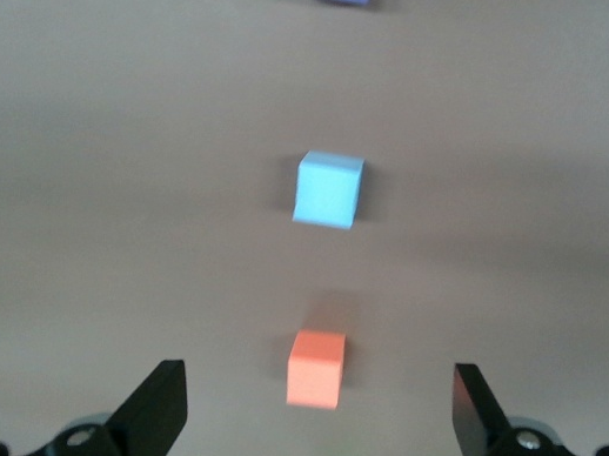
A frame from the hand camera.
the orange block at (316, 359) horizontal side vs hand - Left
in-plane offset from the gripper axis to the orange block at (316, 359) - Left 3.0 cm; down 15.9 cm
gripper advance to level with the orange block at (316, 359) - 35.2 cm
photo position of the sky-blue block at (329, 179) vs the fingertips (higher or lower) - Higher
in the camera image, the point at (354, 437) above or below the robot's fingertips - Below
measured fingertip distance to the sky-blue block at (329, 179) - 30.3 cm
